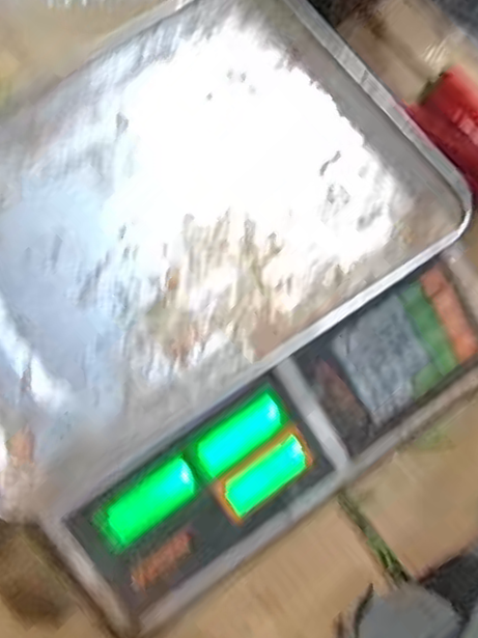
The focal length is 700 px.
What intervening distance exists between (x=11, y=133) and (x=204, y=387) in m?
0.213

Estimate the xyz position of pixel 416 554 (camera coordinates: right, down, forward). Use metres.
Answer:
(0.115, 0.154, 0.478)

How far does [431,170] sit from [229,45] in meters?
0.159

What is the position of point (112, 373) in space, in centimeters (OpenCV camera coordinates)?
(-7.6, 3.2, 41.0)

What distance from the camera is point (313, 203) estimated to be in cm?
44.3

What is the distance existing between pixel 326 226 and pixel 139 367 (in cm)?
14.4

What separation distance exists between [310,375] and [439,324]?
0.306 feet

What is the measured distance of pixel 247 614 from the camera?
46.3 centimetres

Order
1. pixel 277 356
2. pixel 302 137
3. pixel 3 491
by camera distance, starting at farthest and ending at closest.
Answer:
1. pixel 302 137
2. pixel 277 356
3. pixel 3 491

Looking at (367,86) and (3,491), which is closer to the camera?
(3,491)

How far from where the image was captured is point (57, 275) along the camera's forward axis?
16.65 inches

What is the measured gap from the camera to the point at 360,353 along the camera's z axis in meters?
0.459

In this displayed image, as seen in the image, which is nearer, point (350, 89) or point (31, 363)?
point (31, 363)

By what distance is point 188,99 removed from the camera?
0.463 meters

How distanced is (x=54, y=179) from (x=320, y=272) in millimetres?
180

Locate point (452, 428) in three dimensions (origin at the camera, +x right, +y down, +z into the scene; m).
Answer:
(0.145, 0.075, 0.498)

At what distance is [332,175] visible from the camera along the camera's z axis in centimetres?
44.9

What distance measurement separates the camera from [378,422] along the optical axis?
1.554 feet

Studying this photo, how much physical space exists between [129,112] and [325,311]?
0.186 metres

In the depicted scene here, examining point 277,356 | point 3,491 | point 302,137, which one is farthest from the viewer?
point 302,137

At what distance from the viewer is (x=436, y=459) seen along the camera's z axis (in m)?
0.493

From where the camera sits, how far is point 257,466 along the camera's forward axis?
45.0 cm

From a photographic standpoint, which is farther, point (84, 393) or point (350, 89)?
point (350, 89)
